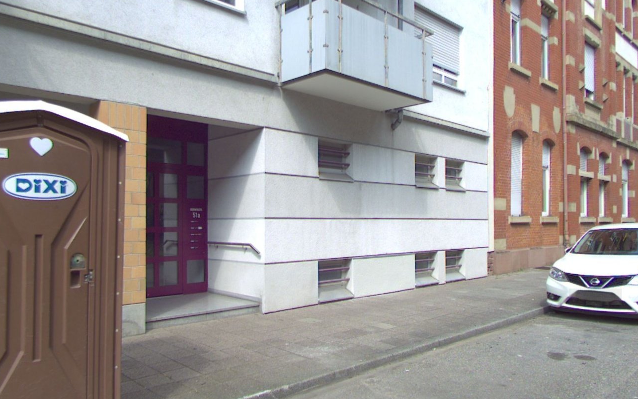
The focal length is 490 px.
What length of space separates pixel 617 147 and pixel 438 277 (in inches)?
535

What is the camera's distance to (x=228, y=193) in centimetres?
829

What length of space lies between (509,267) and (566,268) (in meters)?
5.27

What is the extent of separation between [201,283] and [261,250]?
158 cm

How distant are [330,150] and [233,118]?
2.36 meters

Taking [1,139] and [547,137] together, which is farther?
[547,137]

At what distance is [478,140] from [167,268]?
26.8 ft

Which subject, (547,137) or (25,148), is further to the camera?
(547,137)

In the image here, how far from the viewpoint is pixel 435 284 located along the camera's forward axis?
11.2 m

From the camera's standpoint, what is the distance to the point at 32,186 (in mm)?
2966

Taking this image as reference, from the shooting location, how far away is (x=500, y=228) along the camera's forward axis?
13.5m

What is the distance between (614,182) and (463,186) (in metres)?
11.3

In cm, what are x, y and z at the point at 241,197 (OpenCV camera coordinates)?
(-128, -3, 803)

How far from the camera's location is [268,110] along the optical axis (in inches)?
304

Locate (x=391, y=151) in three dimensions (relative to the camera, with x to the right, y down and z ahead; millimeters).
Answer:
(1424, -906, 10103)

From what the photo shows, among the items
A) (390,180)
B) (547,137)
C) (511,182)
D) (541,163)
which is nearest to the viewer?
(390,180)

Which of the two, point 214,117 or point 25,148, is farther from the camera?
point 214,117

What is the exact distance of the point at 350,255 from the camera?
9044mm

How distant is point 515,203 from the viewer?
14.7 m

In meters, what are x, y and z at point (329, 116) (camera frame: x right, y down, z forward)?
(0.17, -1.40, 8.76)

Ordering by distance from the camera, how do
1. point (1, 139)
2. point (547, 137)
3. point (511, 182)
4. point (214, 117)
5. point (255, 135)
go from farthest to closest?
point (547, 137), point (511, 182), point (255, 135), point (214, 117), point (1, 139)

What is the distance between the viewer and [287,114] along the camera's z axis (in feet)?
26.3

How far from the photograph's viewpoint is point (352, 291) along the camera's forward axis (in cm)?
908
